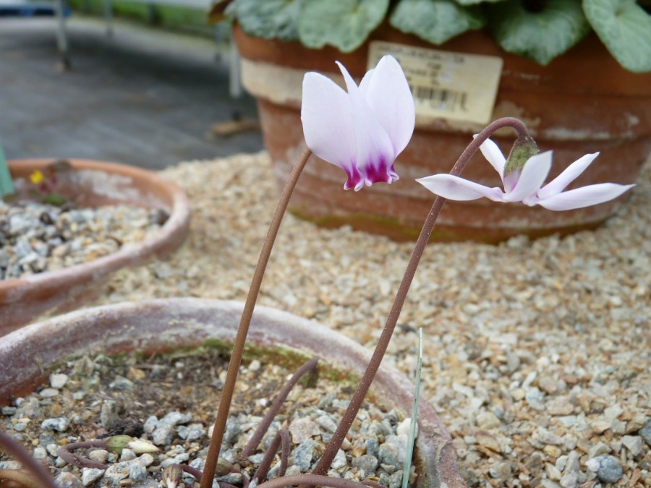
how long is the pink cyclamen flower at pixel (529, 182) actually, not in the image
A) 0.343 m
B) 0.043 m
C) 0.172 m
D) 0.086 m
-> B
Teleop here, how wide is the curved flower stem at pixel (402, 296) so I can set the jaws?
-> 0.002 m
